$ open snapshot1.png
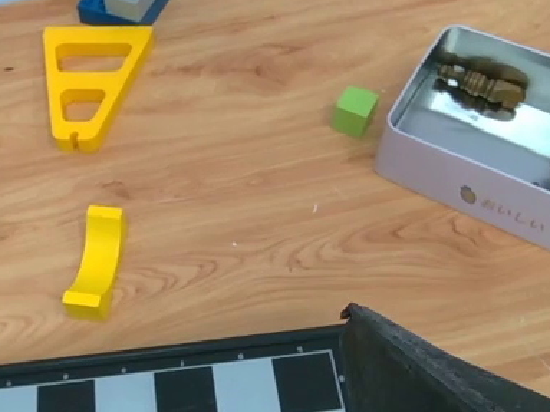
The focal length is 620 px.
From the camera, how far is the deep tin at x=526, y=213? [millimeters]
431
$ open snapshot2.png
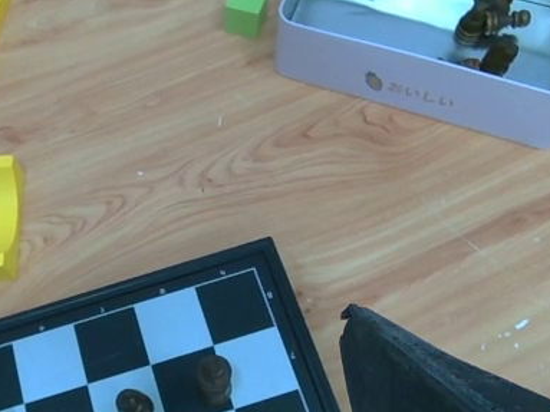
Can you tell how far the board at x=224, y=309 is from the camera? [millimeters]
341
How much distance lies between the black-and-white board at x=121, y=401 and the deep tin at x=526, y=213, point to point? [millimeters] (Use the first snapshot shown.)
283
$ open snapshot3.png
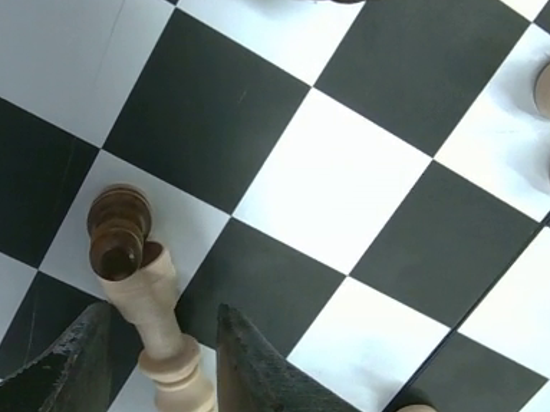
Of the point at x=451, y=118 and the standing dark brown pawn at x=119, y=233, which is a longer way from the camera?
point at x=451, y=118
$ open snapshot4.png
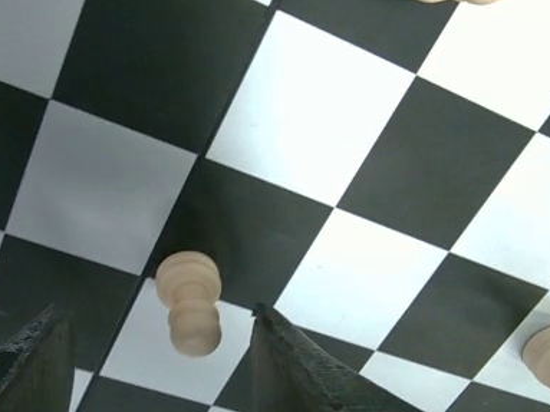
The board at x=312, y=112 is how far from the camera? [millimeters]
145
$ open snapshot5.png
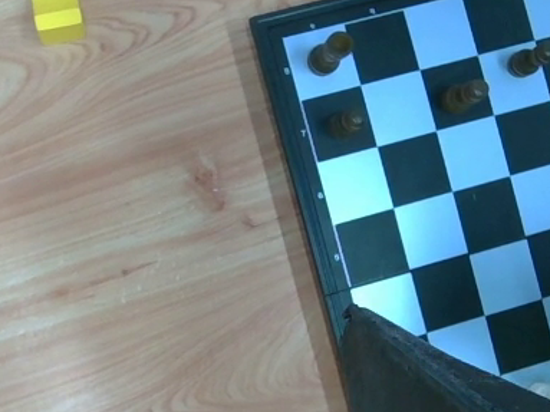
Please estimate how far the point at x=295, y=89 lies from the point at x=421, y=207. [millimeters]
97
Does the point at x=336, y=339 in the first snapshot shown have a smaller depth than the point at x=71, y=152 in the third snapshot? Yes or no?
No.
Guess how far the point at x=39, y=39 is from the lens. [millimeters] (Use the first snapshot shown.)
539
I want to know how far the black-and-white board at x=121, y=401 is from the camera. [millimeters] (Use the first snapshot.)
349
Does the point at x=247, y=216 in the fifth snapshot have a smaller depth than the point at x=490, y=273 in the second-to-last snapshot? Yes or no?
No.
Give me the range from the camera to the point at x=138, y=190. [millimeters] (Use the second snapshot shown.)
393
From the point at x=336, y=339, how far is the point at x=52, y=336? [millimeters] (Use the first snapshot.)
183
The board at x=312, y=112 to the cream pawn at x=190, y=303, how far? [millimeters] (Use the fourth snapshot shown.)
51
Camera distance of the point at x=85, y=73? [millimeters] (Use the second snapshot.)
430
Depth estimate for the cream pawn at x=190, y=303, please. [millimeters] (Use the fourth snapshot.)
141
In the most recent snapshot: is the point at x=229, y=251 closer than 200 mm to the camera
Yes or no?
No.
